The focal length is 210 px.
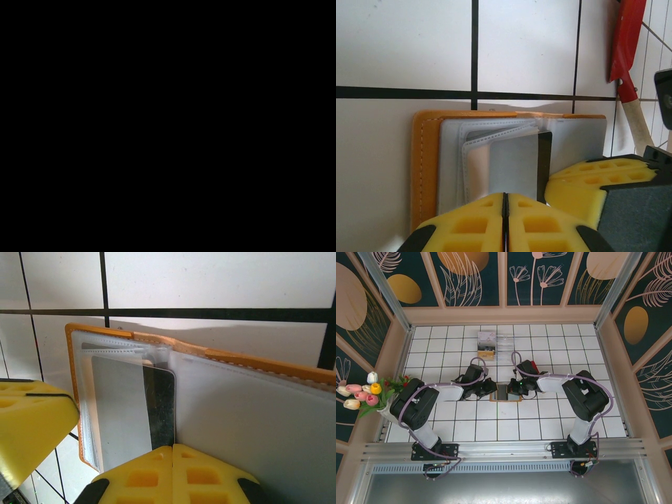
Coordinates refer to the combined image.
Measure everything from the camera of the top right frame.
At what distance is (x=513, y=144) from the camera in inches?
4.34

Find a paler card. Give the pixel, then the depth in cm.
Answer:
(475, 176), 9.5 cm

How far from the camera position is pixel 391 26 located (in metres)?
0.075

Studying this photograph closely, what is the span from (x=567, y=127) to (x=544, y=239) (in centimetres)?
9.8

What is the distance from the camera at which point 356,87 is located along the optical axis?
0.070 meters

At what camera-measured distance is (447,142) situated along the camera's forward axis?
0.087 meters

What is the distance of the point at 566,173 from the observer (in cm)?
14.2

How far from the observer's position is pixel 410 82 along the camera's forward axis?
82 millimetres

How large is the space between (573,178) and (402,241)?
0.100 m

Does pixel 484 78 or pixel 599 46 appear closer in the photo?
pixel 484 78

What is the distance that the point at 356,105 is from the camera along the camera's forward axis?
2.78 inches

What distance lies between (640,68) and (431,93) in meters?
0.309

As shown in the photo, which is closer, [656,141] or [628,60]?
[628,60]

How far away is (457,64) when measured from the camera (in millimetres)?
95

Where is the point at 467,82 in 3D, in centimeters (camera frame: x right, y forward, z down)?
(-1.7, 10.0, -2.1)

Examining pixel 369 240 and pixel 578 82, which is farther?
pixel 578 82

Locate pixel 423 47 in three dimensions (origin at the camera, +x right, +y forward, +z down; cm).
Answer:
(-3.2, 8.4, -3.2)

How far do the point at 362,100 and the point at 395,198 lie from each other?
40 millimetres
